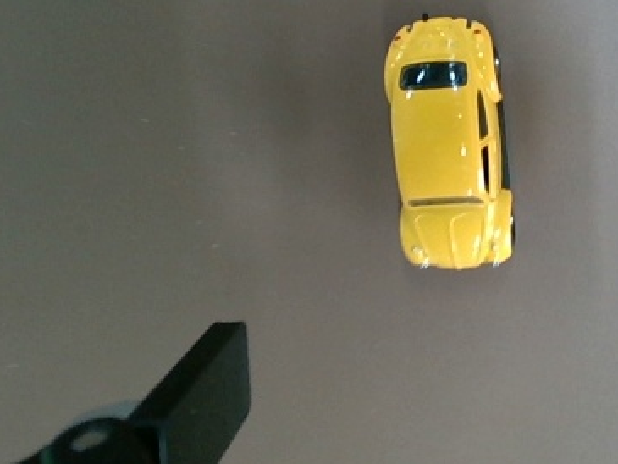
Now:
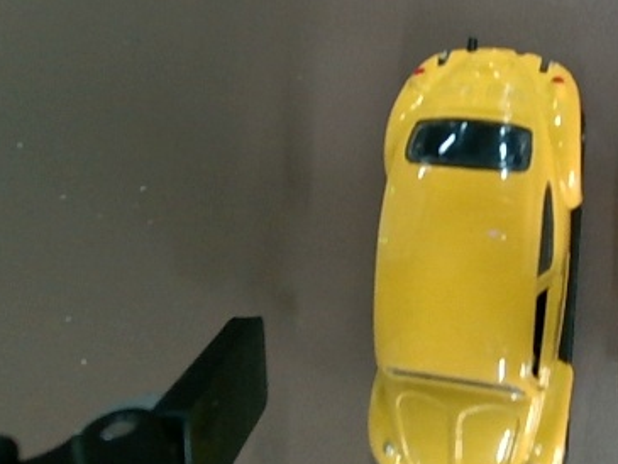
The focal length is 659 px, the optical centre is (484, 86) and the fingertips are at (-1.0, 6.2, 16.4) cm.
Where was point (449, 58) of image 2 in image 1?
[413, 27]
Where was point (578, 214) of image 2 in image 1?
[500, 105]
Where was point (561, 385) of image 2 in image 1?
[504, 199]
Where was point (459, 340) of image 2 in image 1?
[444, 179]
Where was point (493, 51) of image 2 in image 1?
[438, 19]
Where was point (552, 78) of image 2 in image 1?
[474, 31]
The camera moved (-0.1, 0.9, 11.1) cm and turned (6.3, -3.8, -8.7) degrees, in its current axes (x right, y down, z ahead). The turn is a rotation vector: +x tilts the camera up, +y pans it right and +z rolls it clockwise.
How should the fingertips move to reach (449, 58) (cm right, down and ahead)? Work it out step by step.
Same point in image 1: (413, 27)
Lens distortion: small, but the parallax is too slight for a reliable depth
Depth ≈ 14.8 cm
Right of the camera = (x − centre x) × depth ÷ focal length = (449 − 484) × 14.8 ÷ 659 = -0.8 cm
Down from the camera = (y − centre y) × depth ÷ focal length = (58 − 86) × 14.8 ÷ 659 = -0.6 cm
From the fingertips = (right, down, depth) − fingertips = (-0.8, -0.6, 14.8) − (-1.0, 6.2, 16.4) = (0.2, -6.8, -1.6) cm
Would closing now pinch that exact spot? no
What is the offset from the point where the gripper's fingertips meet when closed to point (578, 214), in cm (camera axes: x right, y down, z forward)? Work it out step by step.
Same point in image 1: (500, 105)
Lens distortion: small
Without the rotation = (500, 105) rotated by (-6.3, 3.8, 8.7) degrees = (535, 184)
Shift in x = 535 − 578 = -43 px
Pixels from centre = 535 − 484 = 51 px
Depth = (focal length × move right − pixels from centre × move ahead) ÷ shift = (659 × (-0.1) − 51 × 11.1) ÷ (-43) = (-65.9 − 566.1) ÷ (-43) = -632 ÷ (-43) = 14.7 cm
Right of the camera = (x − centre x) × depth ÷ focal length = (578 − 484) × 14.7 ÷ 659 = 2.1 cm
Down from the camera = (y − centre y) × depth ÷ focal length = (214 − 86) × 14.7 ÷ 659 = 2.9 cm
From the fingertips = (right, down, depth) − fingertips = (2.1, 2.9, 14.7) − (-1.0, 6.2, 16.4) = (3.1, -3.3, -1.7) cm
Would closing now pinch that exact spot? no
